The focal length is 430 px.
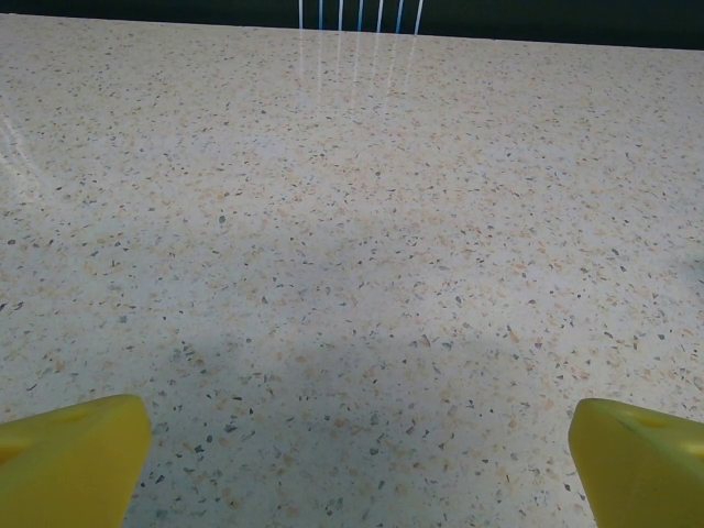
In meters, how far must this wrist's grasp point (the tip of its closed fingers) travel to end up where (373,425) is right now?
0.074

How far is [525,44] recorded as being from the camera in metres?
0.397

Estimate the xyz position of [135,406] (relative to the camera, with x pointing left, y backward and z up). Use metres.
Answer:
(0.046, -0.090, -0.030)

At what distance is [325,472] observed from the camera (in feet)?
0.491

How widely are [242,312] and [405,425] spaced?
84 millimetres

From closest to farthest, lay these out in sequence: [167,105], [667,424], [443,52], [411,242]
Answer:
[667,424] → [411,242] → [167,105] → [443,52]

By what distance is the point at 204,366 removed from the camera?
172 millimetres

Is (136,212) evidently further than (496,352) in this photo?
Yes

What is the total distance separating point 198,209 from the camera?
22.8cm

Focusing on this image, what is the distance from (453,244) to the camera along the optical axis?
0.738 feet

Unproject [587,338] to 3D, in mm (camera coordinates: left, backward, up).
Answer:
(-107, -193, -34)

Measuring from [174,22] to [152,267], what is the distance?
298 millimetres

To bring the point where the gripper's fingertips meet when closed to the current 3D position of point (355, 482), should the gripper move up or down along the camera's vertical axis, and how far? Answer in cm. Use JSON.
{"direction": "down", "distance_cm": 4.2}

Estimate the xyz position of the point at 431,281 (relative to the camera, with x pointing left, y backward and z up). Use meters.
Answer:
(-0.039, -0.209, -0.009)

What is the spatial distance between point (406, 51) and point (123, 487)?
378 millimetres

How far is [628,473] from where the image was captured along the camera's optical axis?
74 mm

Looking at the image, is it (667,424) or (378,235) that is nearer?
(667,424)

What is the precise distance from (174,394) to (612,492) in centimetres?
14.5

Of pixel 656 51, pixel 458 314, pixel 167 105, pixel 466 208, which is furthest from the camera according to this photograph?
pixel 656 51

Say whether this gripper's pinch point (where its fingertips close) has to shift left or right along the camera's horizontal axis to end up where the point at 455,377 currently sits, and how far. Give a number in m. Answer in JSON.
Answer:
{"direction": "right", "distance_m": 0.042}

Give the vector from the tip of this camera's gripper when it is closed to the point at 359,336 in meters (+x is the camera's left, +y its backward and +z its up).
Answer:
(-0.002, -0.093, 0.003)

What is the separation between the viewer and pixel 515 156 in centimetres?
28.0

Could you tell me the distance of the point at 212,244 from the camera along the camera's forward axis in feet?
0.700

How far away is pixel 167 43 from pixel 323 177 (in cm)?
20.9

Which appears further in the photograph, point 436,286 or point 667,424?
point 436,286

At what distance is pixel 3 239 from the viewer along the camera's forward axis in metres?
0.206

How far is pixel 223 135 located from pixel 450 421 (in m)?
0.214
